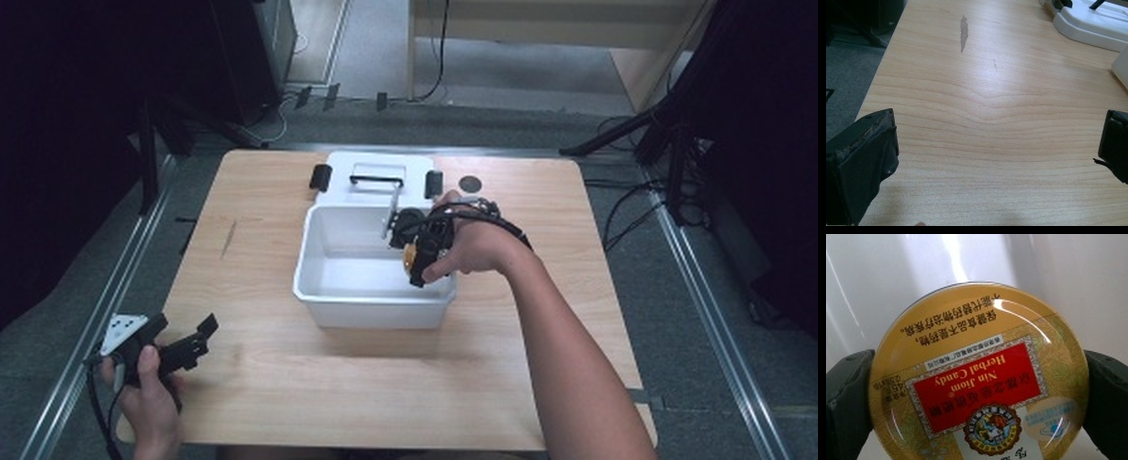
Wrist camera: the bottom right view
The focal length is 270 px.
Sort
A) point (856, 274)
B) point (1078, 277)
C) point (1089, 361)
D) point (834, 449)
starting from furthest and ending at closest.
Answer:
point (1078, 277) → point (856, 274) → point (1089, 361) → point (834, 449)

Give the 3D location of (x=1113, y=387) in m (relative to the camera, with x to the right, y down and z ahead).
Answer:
(0.036, 0.011, 0.075)

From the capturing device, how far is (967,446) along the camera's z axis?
75 mm

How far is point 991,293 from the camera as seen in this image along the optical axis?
0.227 ft

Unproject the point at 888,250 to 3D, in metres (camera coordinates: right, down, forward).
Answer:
(-0.056, -0.060, 0.167)

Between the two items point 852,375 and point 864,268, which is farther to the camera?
point 864,268

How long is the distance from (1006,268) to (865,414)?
14.2 centimetres

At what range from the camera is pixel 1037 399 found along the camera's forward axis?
75 millimetres

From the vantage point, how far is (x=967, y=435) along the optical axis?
7.4 centimetres

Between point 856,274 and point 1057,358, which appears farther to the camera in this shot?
point 856,274

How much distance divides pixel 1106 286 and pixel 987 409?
169mm

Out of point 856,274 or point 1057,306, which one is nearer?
point 856,274

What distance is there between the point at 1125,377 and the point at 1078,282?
0.14 meters

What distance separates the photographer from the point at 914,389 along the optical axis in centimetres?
7.0

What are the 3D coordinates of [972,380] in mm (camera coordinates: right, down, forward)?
(-1, 9, 71)

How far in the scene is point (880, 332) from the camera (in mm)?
174

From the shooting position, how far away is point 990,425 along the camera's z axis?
0.245 ft

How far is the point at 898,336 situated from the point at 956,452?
36mm

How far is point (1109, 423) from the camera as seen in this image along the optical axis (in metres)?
0.08

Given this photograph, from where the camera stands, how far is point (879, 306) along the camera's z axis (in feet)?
0.56

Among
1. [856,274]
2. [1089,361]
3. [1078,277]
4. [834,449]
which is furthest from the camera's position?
[1078,277]

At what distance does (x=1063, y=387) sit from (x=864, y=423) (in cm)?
5.6

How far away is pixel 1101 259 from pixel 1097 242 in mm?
12
